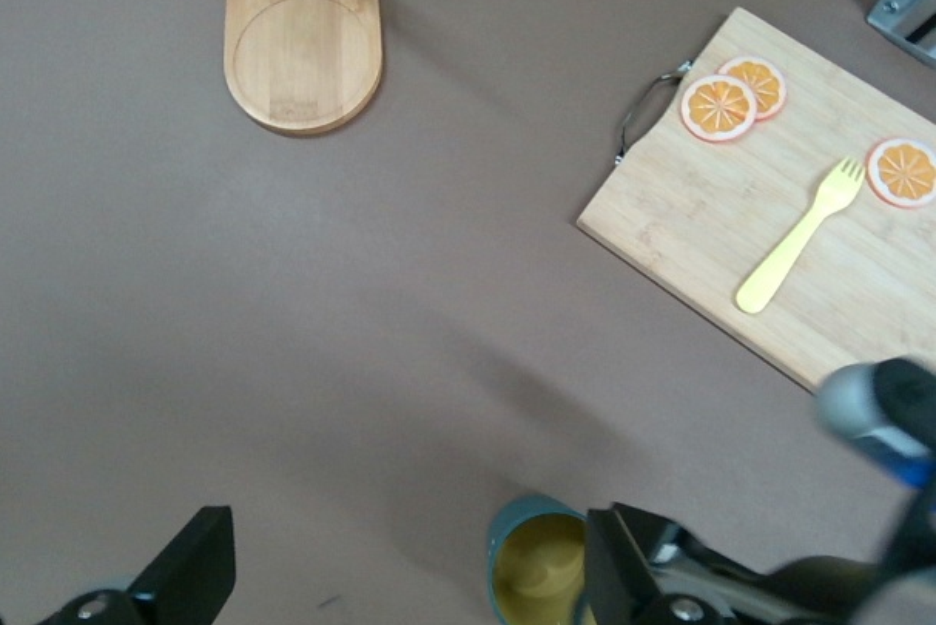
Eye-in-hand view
wrist-cam fingertip alignment to the bamboo cutting board at pixel (x=690, y=193): 20 centimeters right, 13 centimeters up
fingertip plane to the bamboo cutting board at pixel (x=690, y=193): 33 centimeters
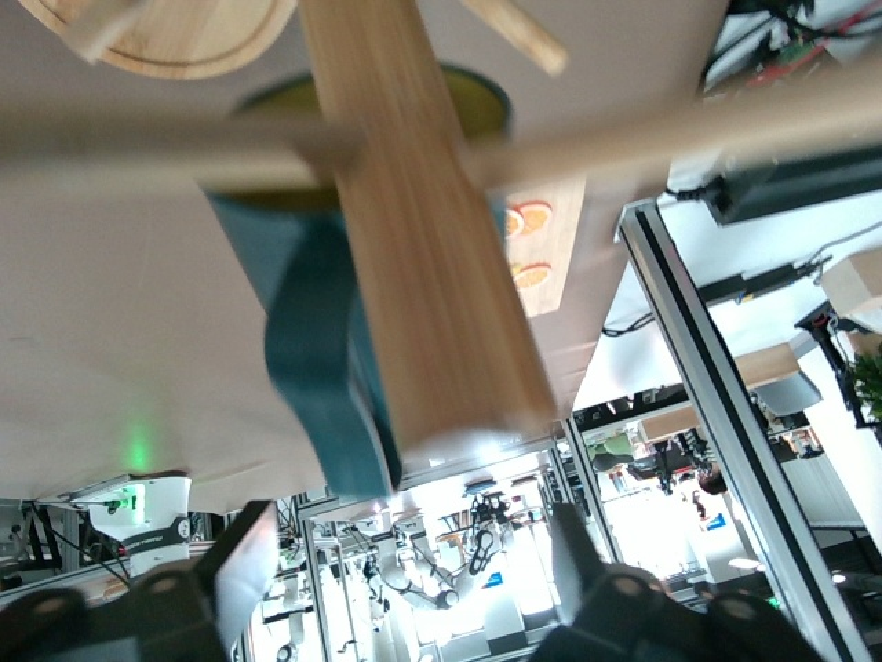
wrist-cam fingertip alignment to the cup: 2 centimeters left, 6 centimeters up
